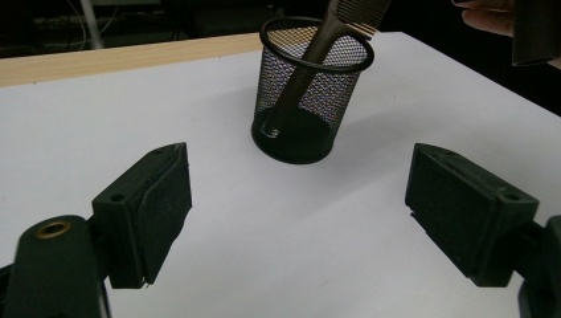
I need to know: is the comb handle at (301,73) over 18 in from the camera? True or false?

false

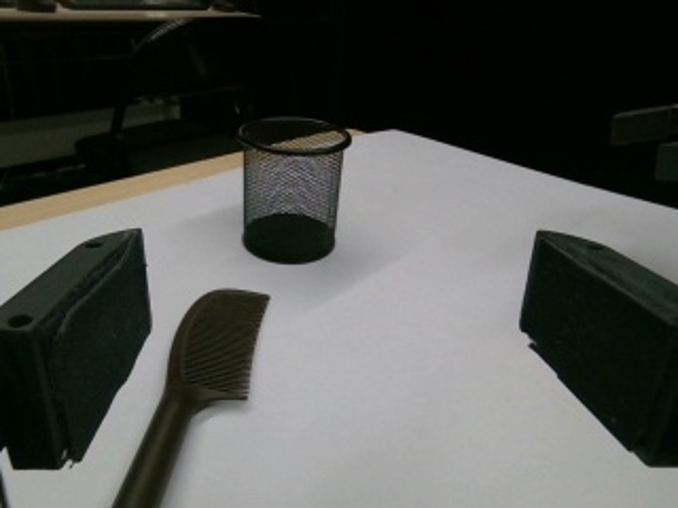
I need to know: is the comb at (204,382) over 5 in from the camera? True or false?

true

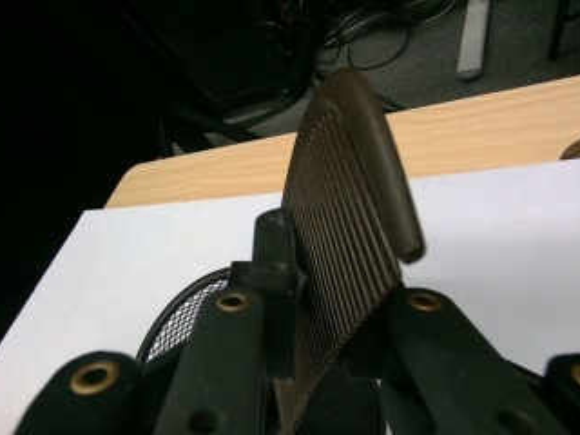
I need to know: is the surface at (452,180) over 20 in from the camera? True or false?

false

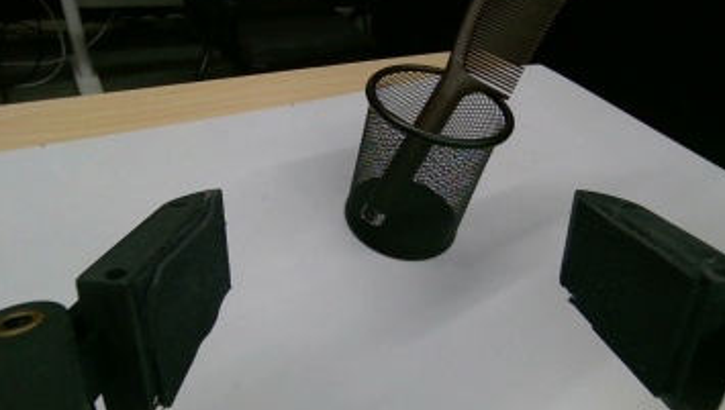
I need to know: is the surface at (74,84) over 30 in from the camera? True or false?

true

